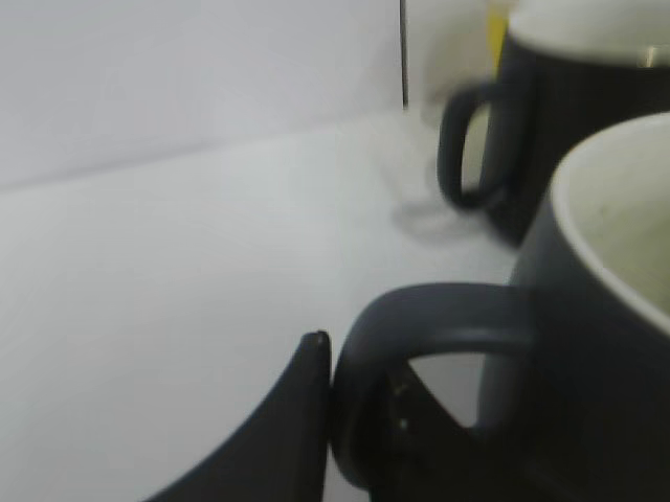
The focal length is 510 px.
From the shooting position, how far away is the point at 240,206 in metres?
0.280

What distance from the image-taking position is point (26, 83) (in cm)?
29.1

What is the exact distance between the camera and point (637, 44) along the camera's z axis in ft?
0.718

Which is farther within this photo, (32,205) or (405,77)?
(405,77)

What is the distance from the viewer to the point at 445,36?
0.343m

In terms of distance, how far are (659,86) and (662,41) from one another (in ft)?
0.184

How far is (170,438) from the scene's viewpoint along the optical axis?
0.173 m

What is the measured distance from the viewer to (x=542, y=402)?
88mm

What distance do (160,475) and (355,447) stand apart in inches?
3.66

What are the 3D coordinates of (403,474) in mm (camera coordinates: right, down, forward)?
(9, 31, 67)

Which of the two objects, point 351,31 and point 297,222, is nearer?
point 297,222

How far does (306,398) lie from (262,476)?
0.073 feet

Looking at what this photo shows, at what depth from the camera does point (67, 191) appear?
1.023 ft

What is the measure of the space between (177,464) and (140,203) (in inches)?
6.58

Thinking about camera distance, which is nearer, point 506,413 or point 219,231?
point 506,413

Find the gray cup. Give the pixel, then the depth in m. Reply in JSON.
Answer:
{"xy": [597, 315], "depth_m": 0.074}

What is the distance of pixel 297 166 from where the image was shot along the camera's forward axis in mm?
307

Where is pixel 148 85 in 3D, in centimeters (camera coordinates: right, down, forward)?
(-11.1, -8.9, 30.9)
